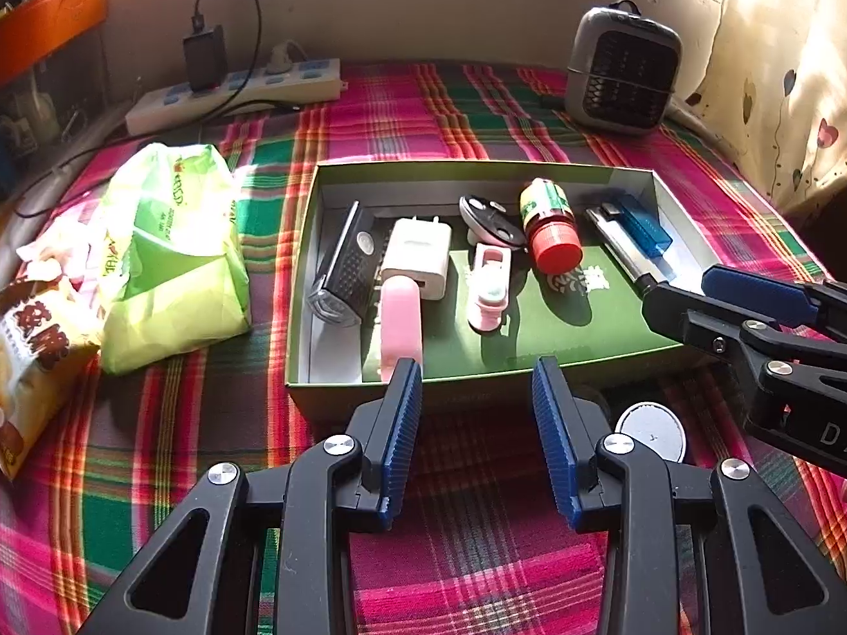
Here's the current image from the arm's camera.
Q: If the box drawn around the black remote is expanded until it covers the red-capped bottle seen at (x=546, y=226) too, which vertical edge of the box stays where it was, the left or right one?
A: left
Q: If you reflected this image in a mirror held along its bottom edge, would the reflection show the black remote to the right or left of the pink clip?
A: left
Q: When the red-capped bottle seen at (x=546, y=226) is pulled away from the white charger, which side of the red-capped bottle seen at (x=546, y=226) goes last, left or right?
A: left
